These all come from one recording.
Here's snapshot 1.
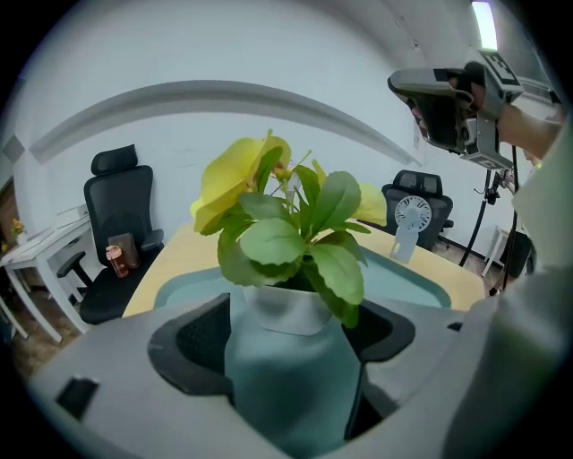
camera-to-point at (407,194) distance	82.0 centimetres.
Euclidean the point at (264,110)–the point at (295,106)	27.1 centimetres.
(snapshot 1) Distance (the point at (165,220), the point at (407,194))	181.7 centimetres.
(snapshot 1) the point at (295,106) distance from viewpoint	88.7 centimetres.
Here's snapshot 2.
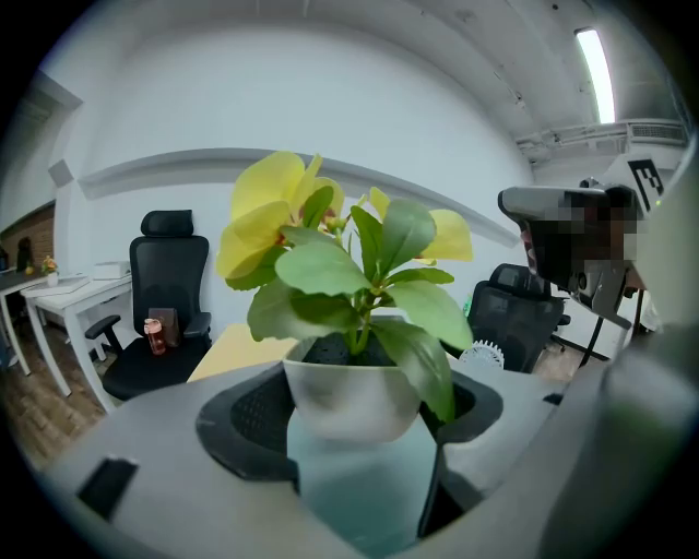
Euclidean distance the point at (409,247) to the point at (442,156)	158.5 centimetres.
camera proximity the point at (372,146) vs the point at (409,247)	The point at (409,247).
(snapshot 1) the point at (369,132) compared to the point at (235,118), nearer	The point at (235,118).
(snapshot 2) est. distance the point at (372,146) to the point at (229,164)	90.4 centimetres.
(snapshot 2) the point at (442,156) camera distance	108.8 centimetres.
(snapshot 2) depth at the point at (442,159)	109.2 centimetres.
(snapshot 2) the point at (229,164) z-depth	75.5 centimetres.
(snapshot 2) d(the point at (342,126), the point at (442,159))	86.2 centimetres.
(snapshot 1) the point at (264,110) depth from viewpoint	81.6 centimetres.
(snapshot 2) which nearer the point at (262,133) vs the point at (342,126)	The point at (262,133).
